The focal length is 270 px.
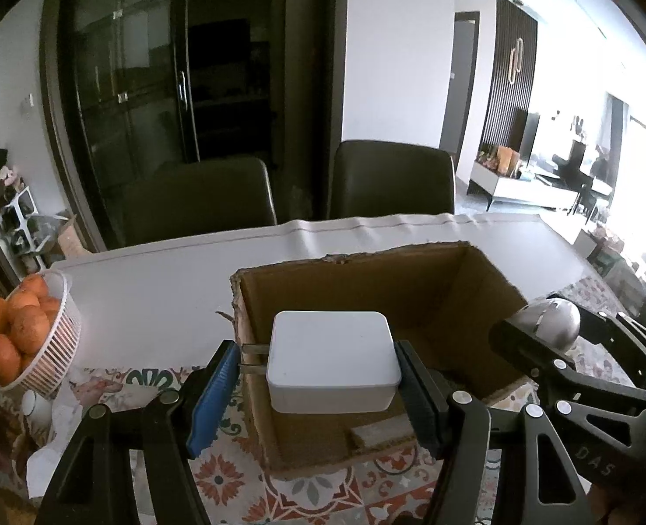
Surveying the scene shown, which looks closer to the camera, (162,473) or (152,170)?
(162,473)

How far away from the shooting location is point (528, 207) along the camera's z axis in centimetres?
225.7

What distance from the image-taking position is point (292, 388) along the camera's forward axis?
0.091 metres

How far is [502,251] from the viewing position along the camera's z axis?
50.0 cm

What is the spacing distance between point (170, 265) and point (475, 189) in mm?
2816

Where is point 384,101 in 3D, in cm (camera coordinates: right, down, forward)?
(30.8, -79.6, 113.1)

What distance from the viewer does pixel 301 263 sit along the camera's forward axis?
208 millimetres

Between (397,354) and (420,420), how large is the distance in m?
0.033

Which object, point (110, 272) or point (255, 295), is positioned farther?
point (110, 272)

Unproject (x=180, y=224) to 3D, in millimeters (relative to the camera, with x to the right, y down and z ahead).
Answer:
(-306, -86, 520)

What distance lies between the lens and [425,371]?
0.087m

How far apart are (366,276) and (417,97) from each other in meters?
1.337

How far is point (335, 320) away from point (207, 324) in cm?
28.0

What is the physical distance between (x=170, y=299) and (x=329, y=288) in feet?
0.924

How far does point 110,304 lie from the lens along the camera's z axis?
346 millimetres

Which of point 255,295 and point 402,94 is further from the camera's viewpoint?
point 402,94

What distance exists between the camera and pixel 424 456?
0.213 meters

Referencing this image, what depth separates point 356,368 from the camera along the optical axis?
0.320 ft

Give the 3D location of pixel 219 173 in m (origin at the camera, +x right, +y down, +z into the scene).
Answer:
(-0.214, -0.190, 0.514)

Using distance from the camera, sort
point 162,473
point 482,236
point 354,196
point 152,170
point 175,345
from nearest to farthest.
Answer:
point 162,473 → point 175,345 → point 482,236 → point 354,196 → point 152,170

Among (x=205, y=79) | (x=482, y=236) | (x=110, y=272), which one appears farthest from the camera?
(x=205, y=79)

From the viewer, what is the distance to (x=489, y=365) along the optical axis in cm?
22.6

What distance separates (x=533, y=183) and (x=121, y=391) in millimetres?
3187
